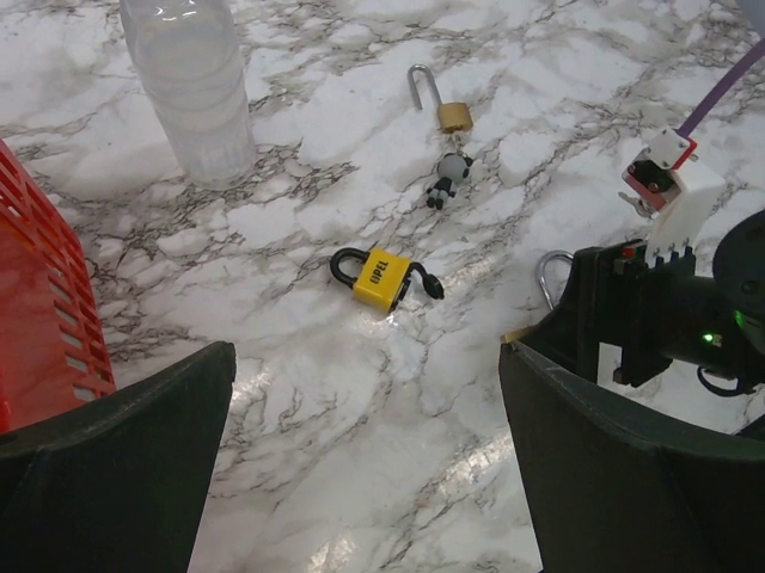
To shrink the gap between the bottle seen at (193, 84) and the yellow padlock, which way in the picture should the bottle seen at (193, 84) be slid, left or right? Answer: right
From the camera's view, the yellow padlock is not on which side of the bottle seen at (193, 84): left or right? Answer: left
